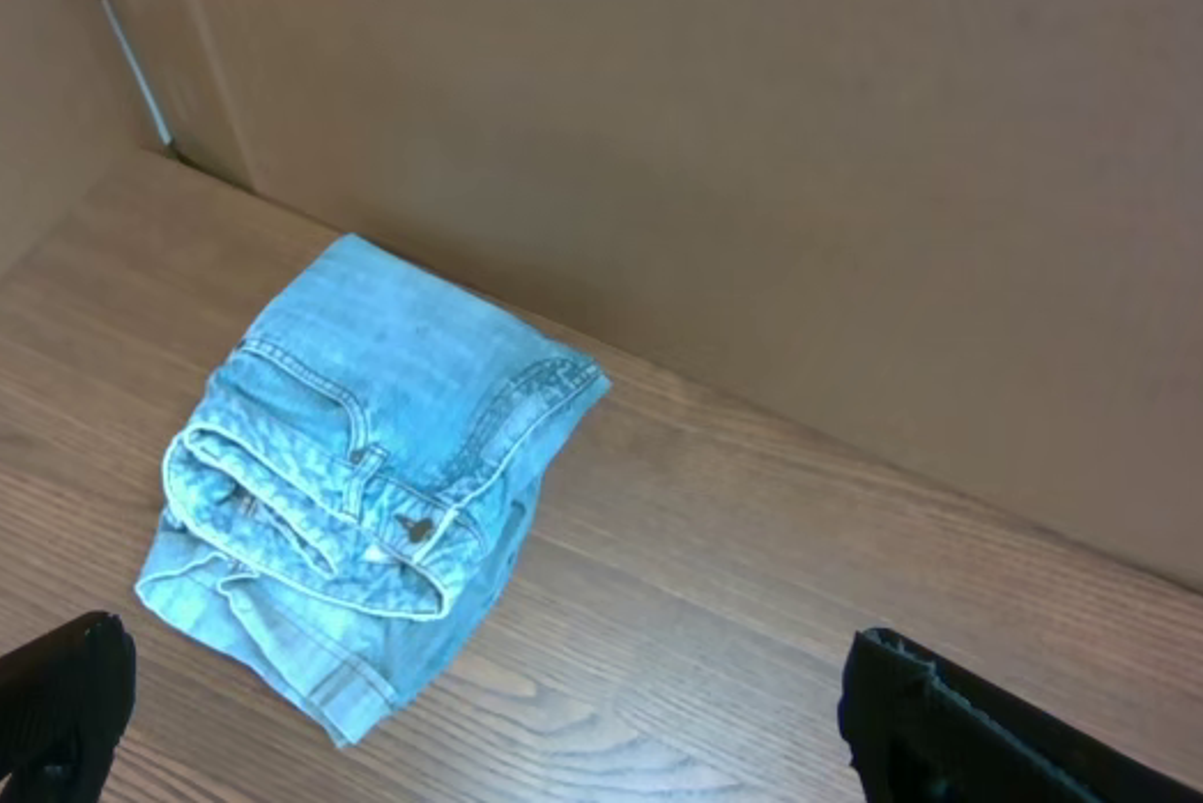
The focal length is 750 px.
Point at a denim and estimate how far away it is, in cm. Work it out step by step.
Location: (394, 403)
Endpoints: (249, 665), (466, 296)
Size in pixels = √((466 - 249)² + (665 - 296)²) = 428 px
Physical size ≈ 27.3 cm
Distance from the camera = focal length · physical size / size in pixels = 750 · 27.3 / 428 = 47.8 cm
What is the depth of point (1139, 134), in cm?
29.1
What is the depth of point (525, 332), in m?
0.518
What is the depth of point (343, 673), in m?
0.416
